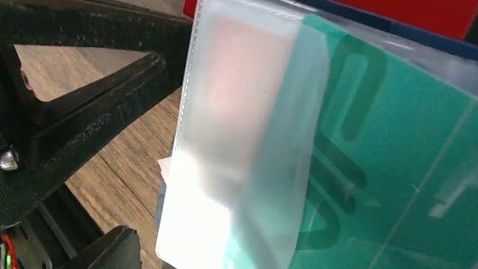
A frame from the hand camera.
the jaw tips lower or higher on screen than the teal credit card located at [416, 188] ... lower
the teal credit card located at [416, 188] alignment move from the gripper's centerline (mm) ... right: 30 and up: 35
